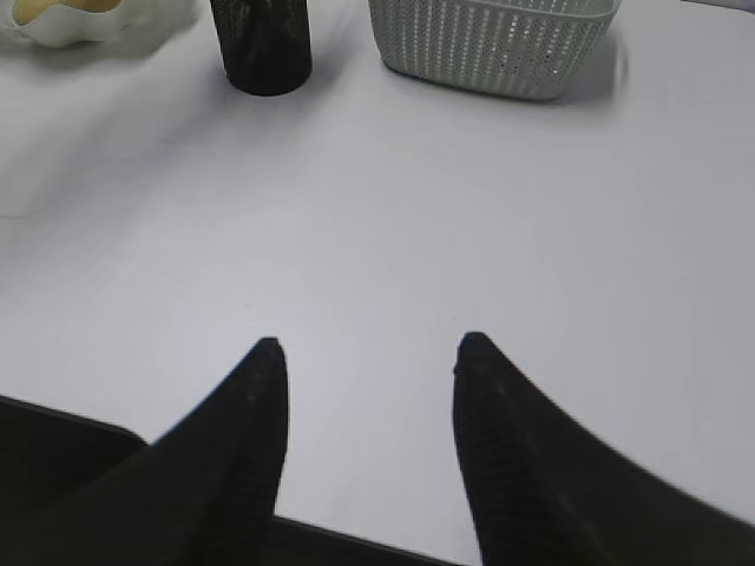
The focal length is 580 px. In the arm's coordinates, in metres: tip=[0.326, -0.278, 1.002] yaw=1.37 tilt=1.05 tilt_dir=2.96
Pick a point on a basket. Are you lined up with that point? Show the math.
Basket: at (507, 47)
Spot straight below the gripper: (382, 558)
Error right in the image ≈ 0.104 m
Error up in the image ≈ 0.344 m
Image right, in the arm's axes = (cos(yaw), sin(yaw)) = (cos(1.37), sin(1.37)) = (0.199, 0.980)
Image up, in the arm's axes = (-sin(yaw), cos(yaw)) = (-0.980, 0.199)
Move = error right × image right + error up × image up = 0.104 × (0.199, 0.980) + 0.344 × (-0.980, 0.199) = (-0.316, 0.170) m
Target = tip + move = (0.326, -0.278) + (-0.316, 0.170) = (0.010, -0.108) m
Distance to move = √((-0.316)² + 0.170²) = 0.359 m
Lined up (within 0.02 m)? 0.359 ≥ 0.02, so no
